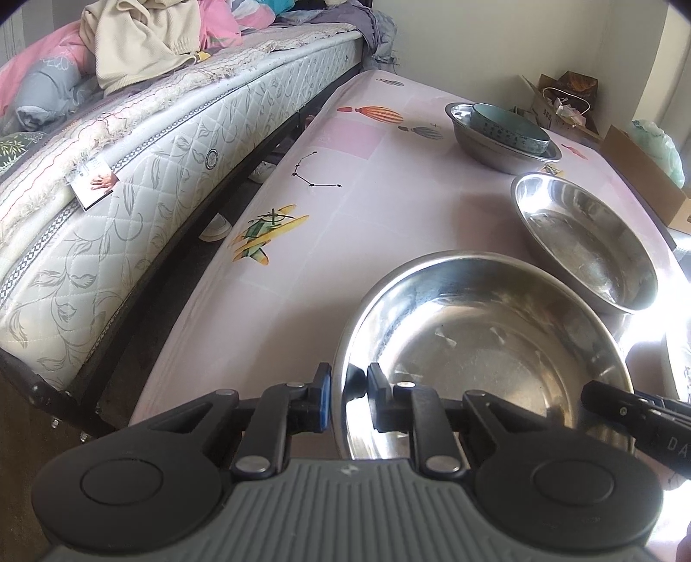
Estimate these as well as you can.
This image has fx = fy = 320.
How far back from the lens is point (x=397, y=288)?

17.5 centimeters

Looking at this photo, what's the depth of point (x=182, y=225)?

54.8 centimeters

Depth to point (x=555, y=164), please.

42.1 centimeters

